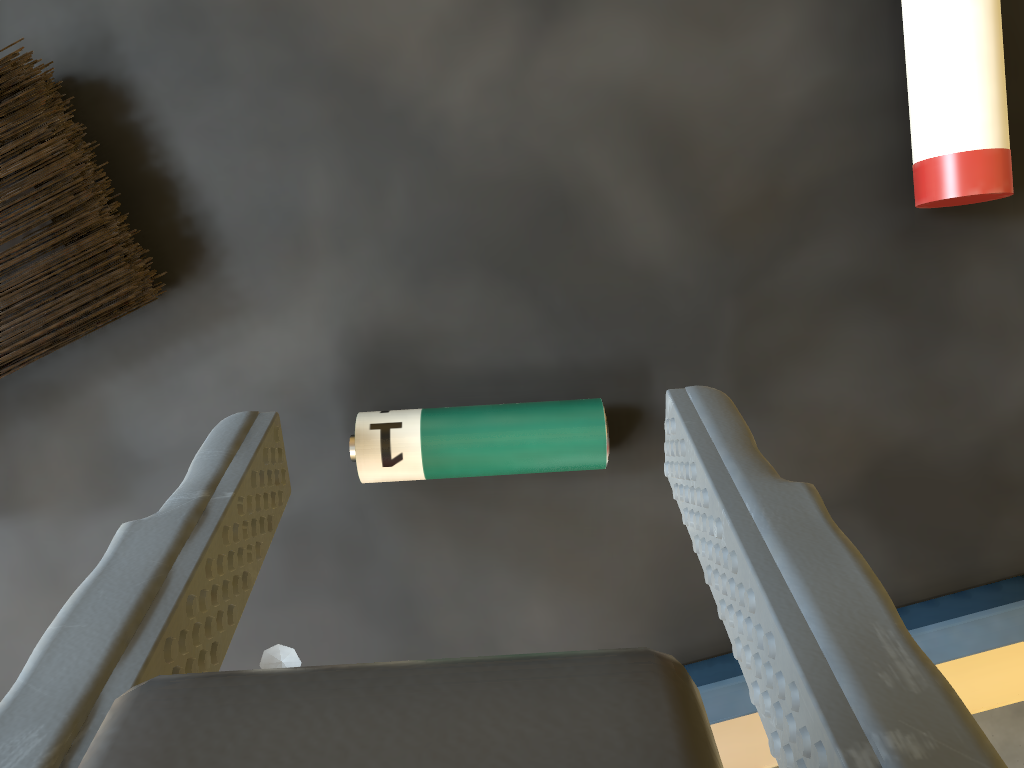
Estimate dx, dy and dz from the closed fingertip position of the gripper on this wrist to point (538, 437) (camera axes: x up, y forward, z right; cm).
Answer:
(0.0, 0.7, 1.2)

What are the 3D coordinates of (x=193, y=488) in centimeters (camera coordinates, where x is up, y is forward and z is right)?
(-1.6, 13.7, -4.8)

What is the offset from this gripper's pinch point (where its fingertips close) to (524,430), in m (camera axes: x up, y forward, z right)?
(0.002, 0.007, 0.009)

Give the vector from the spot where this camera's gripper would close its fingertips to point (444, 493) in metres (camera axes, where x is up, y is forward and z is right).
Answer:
(-0.012, 0.021, -0.007)

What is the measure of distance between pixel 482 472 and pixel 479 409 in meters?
0.012

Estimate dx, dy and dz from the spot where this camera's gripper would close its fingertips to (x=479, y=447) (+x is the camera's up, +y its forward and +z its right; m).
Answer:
(-0.002, 0.007, 0.000)

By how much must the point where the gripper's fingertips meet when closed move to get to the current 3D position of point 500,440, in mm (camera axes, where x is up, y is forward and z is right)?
(0, 7, 4)

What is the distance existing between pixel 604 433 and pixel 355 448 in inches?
1.87

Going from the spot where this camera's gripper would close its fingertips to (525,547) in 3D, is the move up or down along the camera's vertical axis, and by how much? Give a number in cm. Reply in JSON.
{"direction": "down", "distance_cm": 2.3}

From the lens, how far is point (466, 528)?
18.9cm

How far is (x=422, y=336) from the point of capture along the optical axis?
0.616 feet

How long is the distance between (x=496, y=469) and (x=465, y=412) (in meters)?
0.013

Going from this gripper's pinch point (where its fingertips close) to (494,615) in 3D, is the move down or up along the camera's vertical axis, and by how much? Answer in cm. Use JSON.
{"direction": "down", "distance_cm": 3.7}

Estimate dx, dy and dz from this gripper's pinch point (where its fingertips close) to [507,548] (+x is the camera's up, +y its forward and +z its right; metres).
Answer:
(-0.023, 0.021, 0.006)

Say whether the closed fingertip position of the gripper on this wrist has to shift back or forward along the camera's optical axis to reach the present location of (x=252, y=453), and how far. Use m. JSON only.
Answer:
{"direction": "back", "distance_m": 0.020}

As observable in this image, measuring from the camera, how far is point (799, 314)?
18.8cm

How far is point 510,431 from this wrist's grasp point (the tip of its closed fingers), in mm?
9

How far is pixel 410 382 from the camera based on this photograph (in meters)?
0.188

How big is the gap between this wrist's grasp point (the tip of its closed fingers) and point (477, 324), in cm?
3.0

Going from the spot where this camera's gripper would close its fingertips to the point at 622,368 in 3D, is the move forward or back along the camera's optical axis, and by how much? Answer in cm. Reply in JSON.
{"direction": "forward", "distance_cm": 2.0}
